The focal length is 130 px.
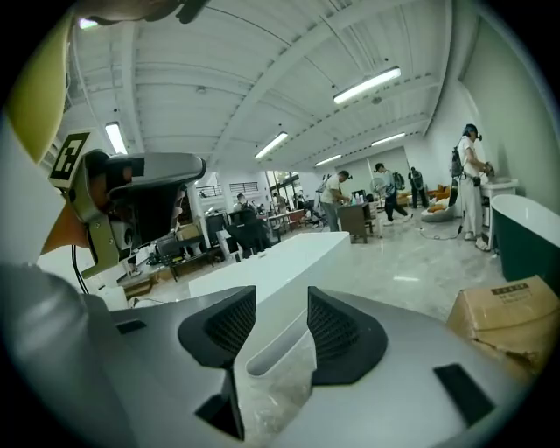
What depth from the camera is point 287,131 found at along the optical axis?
300.3cm

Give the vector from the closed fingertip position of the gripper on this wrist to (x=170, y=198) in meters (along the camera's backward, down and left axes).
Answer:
(-0.019, -0.082, 0.121)

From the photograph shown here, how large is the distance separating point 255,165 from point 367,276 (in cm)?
431.3

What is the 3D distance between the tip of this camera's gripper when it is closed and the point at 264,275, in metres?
0.783

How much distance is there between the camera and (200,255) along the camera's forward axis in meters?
2.968

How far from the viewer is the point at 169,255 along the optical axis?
260.4 centimetres

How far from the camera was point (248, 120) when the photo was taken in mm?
2250

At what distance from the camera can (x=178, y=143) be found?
2176mm

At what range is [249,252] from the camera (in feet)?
5.150

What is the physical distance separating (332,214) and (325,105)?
92.18 inches

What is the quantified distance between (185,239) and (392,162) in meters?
6.873

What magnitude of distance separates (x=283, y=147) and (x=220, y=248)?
3545mm

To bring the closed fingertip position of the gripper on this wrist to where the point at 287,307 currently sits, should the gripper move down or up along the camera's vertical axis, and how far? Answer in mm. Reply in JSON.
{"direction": "down", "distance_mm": 408}

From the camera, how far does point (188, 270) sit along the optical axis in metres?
2.998

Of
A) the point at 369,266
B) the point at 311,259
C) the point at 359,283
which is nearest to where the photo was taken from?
the point at 311,259

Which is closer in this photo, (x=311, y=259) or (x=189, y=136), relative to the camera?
(x=311, y=259)

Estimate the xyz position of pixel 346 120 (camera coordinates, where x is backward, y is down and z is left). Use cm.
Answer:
(-274.0, -270.2, -173.0)

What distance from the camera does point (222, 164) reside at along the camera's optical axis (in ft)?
12.249

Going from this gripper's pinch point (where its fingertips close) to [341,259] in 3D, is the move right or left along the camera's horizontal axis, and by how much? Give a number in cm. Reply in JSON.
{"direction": "right", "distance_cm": 55.5}

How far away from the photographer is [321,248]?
1.055 metres

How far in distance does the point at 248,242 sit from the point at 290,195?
142.54 inches

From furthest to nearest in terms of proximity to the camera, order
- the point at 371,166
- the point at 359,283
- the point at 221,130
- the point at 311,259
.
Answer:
the point at 371,166 → the point at 221,130 → the point at 359,283 → the point at 311,259

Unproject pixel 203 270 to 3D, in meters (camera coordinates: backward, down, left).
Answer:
(-2.915, 1.174, 1.915)

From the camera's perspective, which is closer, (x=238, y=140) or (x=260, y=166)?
(x=238, y=140)

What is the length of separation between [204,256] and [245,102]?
11.779 ft

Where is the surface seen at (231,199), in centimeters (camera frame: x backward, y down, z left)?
(-389.6, -75.0, 151.5)

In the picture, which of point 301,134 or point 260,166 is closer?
point 301,134
